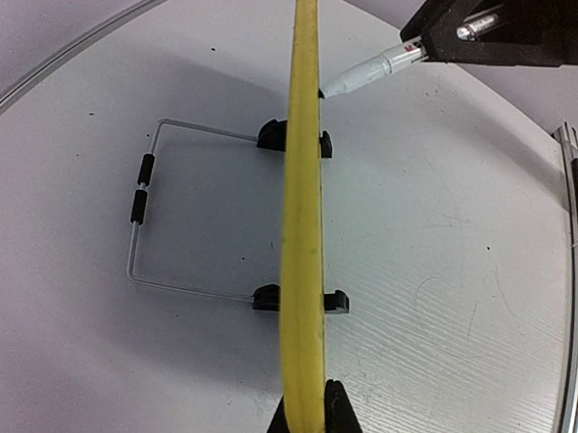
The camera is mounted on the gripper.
Which way must you shift to be aligned with the whiteboard at <408, 233>: left or right?
right
The whiteboard at <408, 233> — how far ahead of the fingertips along the approach axis? Answer in cm. Round it.
24 centimetres
